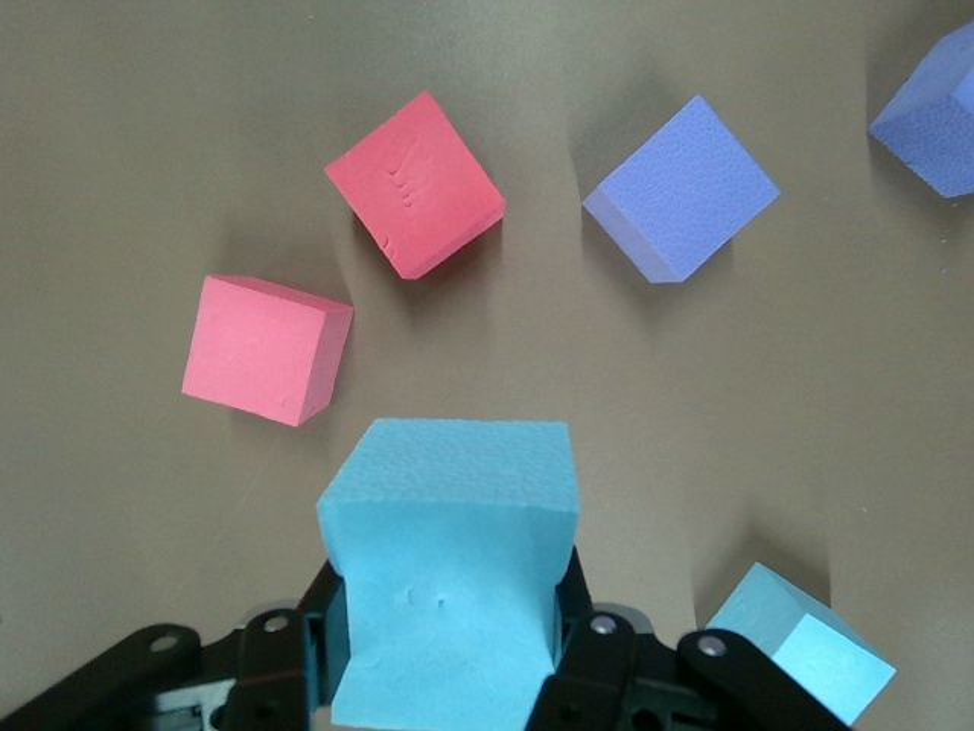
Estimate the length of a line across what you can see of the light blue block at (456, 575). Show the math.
Real span: about 5.2 cm
Edges: (340, 573), (560, 577)
Apparent span = sqrt((560 - 340)^2 + (577 - 573)^2) = 220 px
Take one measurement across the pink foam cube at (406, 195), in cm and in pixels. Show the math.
Real span: about 5.8 cm
Edges: (365, 225), (469, 150)
Apparent span = sqrt((469 - 365)^2 + (225 - 150)^2) = 128 px
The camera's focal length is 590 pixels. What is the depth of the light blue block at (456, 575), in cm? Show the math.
Distance from the camera = focal length * real span / apparent span = 590 * 5.2 / 220 = 13.9 cm
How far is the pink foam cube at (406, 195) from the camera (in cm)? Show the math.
Distance from the camera = focal length * real span / apparent span = 590 * 5.8 / 128 = 26.7 cm
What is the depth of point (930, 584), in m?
0.36
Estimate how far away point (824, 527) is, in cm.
35.7
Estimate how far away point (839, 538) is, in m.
0.36
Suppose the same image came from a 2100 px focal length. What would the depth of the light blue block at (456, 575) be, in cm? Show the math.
Distance from the camera = focal length * real span / apparent span = 2100 * 5.2 / 220 = 49.6 cm
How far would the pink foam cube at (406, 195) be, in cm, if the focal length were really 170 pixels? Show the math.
Distance from the camera = focal length * real span / apparent span = 170 * 5.8 / 128 = 7.7 cm
